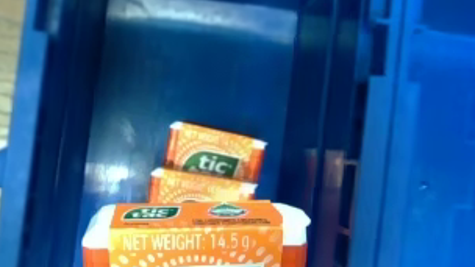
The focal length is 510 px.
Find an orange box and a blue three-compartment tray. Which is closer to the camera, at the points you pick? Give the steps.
Orange box: pixel (207, 150), depth ≈ 17.9 cm
Blue three-compartment tray: pixel (450, 61), depth ≈ 21.3 cm
Depths: 17.9 < 21.3
Closer: orange box
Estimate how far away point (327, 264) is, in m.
0.146
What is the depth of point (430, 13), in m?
0.195
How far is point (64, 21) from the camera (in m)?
0.144
